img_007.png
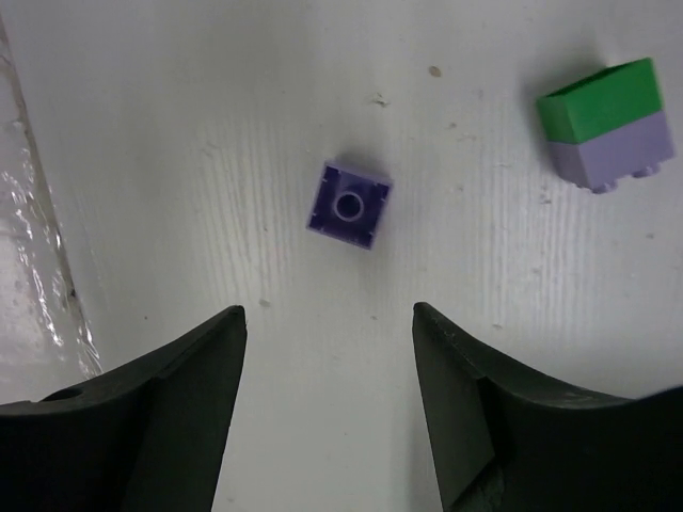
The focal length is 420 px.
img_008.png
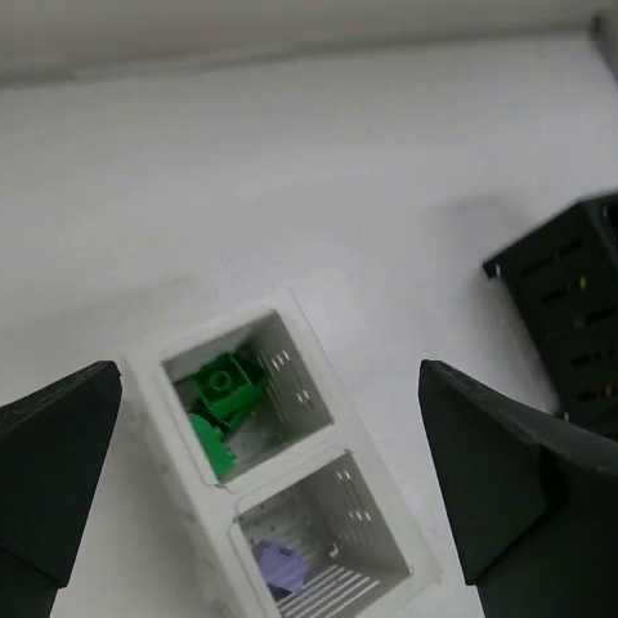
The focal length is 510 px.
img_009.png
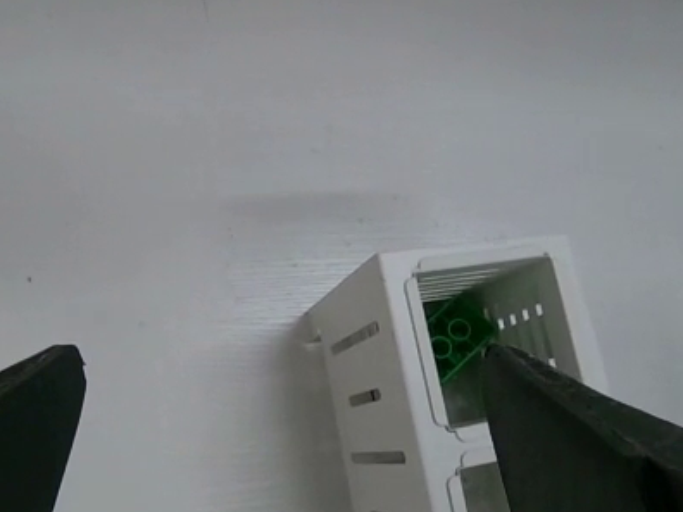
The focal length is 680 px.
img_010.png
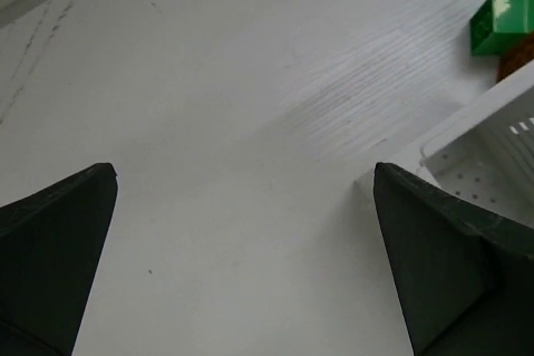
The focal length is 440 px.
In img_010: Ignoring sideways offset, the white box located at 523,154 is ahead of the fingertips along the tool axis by 7.1 centimeters.
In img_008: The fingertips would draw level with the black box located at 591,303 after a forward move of 19.2 centimeters.
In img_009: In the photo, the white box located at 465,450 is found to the right of the gripper.
